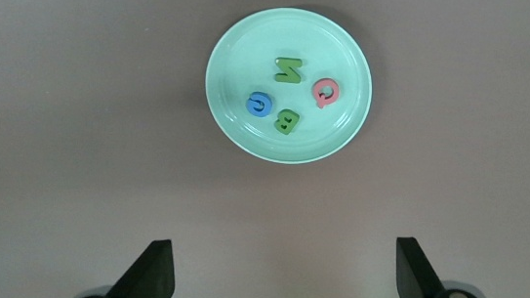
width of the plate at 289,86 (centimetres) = 19.6
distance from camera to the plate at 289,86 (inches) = 18.6
